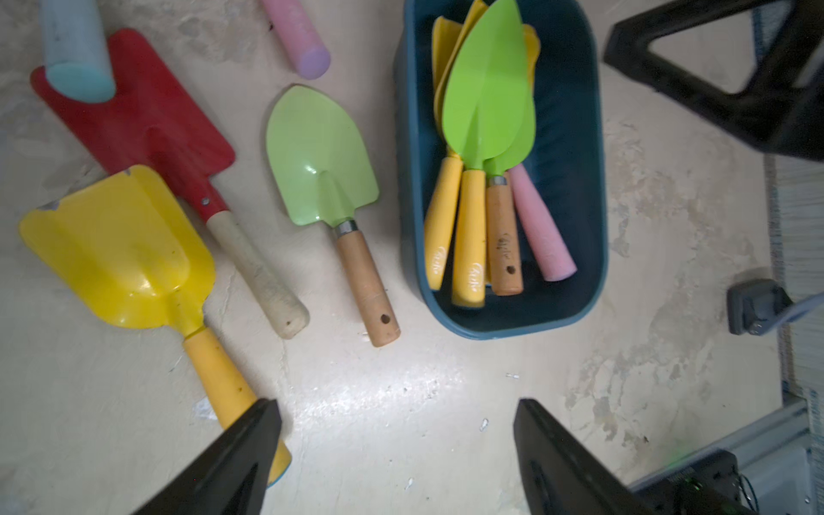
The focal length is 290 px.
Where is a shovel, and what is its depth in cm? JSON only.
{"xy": [319, 159], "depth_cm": 22.0}
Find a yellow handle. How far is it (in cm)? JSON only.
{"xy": [230, 394], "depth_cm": 18.0}
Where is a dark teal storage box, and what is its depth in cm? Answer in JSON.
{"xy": [564, 162], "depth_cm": 25.4}
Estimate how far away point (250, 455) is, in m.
0.077
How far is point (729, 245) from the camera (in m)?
0.390
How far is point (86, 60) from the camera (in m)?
0.150
